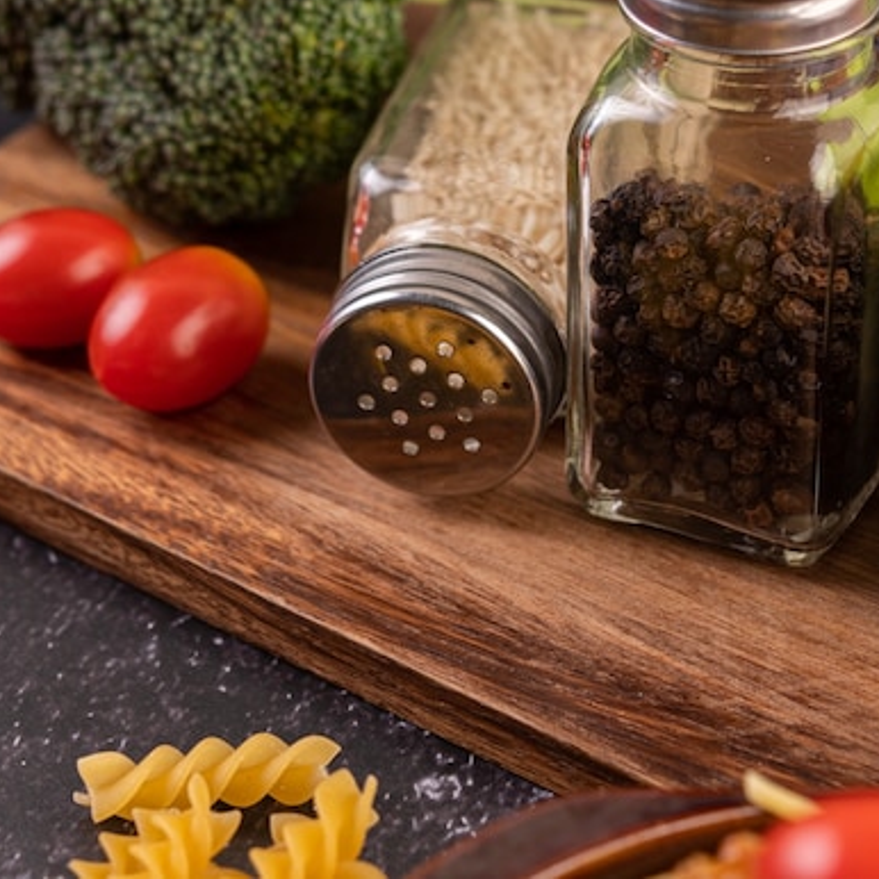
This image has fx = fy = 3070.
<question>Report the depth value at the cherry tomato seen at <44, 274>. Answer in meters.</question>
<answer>Around 0.510 m.</answer>
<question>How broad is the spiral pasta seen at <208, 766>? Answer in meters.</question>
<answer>It's about 0.009 m across.</answer>
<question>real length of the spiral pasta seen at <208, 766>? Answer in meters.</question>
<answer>I'd say 0.038 m.</answer>
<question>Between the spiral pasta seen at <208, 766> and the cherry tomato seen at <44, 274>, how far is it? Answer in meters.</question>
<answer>About 0.106 m apart.</answer>
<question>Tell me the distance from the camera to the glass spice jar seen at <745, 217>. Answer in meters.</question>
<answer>Its depth is about 0.442 m.</answer>
